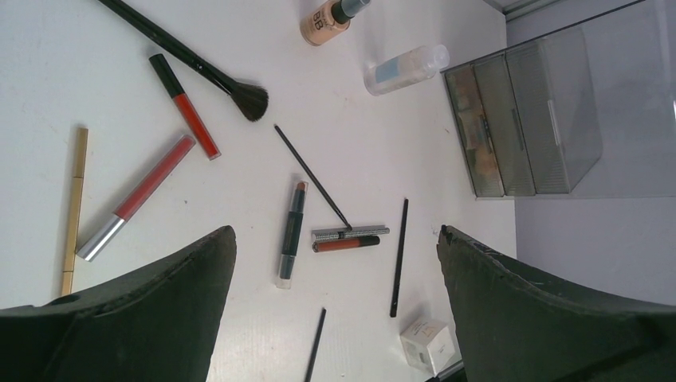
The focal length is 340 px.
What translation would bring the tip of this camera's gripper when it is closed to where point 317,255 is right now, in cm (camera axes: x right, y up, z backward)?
(-2.5, -5.9, -27.0)

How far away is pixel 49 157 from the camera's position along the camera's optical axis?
0.857 feet

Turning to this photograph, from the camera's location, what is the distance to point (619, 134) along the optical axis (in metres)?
0.55

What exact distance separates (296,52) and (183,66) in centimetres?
13.7

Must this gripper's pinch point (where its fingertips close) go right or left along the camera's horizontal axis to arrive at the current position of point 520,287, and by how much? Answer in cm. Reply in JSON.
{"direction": "right", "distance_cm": 4.5}

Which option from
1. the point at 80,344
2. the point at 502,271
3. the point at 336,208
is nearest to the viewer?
the point at 80,344

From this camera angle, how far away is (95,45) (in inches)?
11.11

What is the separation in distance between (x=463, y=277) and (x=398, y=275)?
40.3 centimetres

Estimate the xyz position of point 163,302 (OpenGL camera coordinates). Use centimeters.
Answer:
(-4.6, -2.9, -8.8)

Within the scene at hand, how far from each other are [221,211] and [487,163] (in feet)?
1.52

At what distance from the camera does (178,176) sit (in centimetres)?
32.1

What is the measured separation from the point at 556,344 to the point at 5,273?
0.34 meters

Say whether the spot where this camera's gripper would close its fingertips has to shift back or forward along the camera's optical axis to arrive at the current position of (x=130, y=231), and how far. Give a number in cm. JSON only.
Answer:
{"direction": "forward", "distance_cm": 14.5}

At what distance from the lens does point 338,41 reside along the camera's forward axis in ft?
1.48

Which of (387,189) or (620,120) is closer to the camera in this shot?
(387,189)

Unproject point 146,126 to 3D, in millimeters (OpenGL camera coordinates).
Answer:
(-173, 59, -305)

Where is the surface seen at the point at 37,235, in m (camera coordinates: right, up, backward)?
(-0.228, -0.033, -0.255)

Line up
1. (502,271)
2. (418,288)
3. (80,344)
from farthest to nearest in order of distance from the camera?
(418,288), (502,271), (80,344)

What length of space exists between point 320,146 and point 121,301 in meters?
0.36

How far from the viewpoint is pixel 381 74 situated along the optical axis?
0.45 meters

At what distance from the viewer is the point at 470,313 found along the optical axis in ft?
0.37

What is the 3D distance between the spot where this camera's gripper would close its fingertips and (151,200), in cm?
22.9

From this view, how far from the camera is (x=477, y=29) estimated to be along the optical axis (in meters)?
0.69

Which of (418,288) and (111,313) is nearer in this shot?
(111,313)

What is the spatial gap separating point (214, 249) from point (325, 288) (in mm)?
321

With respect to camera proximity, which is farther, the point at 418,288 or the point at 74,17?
the point at 418,288

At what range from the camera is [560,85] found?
0.51 metres
